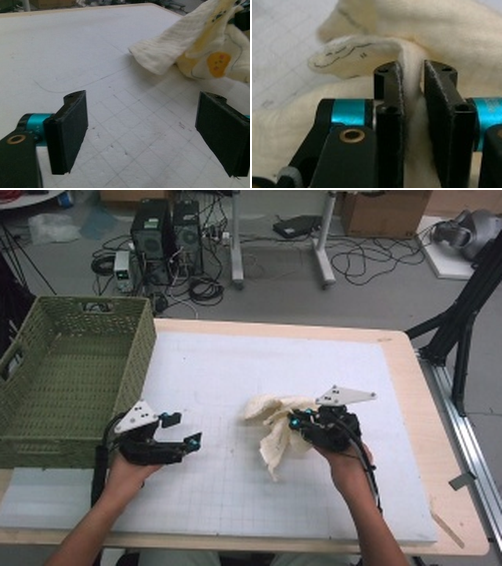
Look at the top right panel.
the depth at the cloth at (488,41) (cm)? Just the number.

16.1

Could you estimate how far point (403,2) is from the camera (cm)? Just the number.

16.1

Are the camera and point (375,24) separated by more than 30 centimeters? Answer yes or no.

no

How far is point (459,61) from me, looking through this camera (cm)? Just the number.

16.3

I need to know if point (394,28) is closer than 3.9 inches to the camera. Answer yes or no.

no

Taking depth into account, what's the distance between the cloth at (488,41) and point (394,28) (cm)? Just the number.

5.2

